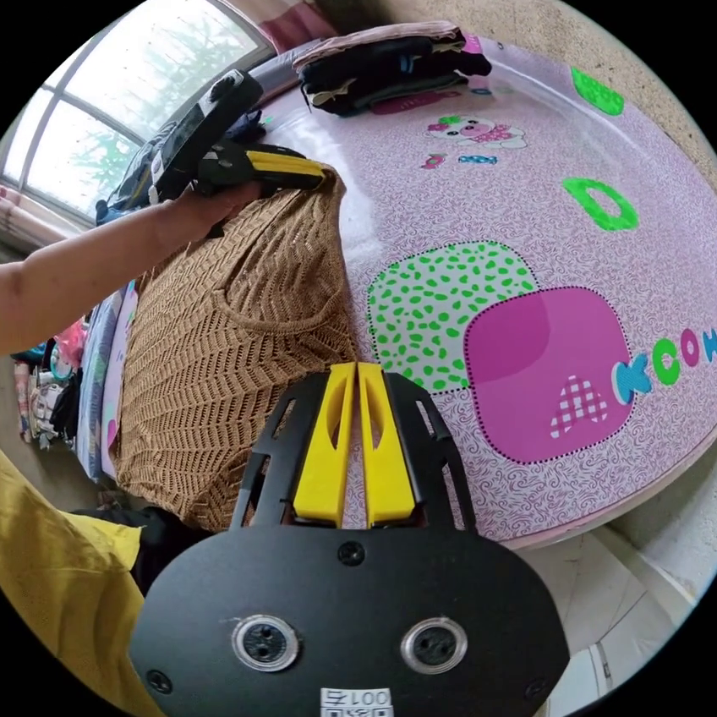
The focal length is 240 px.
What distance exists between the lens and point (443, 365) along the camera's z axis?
0.593 ft

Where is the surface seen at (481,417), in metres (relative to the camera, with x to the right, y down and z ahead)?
(0.092, 0.043, 0.160)

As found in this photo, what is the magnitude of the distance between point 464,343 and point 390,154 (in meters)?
0.303

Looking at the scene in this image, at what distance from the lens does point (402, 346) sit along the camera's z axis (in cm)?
19.7

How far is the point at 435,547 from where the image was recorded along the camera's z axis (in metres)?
0.043

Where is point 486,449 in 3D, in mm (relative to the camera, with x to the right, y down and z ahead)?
(94, 65, 153)

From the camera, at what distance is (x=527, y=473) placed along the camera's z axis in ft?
0.447

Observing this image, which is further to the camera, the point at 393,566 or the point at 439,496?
the point at 439,496

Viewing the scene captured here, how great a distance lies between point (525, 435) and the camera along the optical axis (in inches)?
5.68

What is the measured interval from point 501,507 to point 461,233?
238mm

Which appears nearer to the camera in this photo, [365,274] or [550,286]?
[550,286]

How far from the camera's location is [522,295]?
16.9 centimetres

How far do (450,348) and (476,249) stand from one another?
0.101 meters

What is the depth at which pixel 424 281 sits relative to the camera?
8.01 inches

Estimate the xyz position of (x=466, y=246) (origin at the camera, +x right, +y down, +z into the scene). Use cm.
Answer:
(10.1, -10.5, 19.7)

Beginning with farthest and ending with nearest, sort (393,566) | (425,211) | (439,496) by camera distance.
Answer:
1. (425,211)
2. (439,496)
3. (393,566)

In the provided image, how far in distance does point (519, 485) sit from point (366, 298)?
0.204 metres

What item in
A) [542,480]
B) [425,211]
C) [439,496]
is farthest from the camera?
[425,211]

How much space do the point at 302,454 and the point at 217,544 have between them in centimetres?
3.8

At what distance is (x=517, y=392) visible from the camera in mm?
155

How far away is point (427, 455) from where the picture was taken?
7.2 centimetres

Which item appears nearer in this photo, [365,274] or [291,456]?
[291,456]
